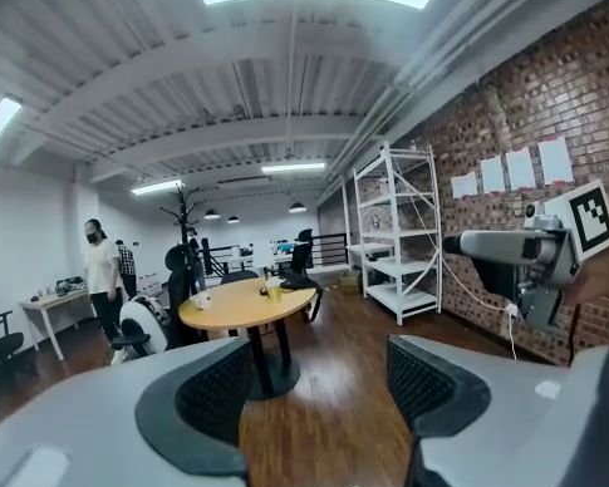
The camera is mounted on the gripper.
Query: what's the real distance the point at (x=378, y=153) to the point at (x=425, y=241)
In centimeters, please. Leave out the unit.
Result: 177.1
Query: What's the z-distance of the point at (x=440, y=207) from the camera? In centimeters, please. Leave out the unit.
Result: 179.4
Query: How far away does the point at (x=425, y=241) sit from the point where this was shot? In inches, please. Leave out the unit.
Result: 83.6
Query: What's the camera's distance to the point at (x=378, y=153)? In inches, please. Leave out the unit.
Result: 116.9
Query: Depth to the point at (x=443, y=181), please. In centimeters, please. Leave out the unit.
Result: 167.2
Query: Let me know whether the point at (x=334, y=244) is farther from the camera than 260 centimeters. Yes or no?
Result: Yes.
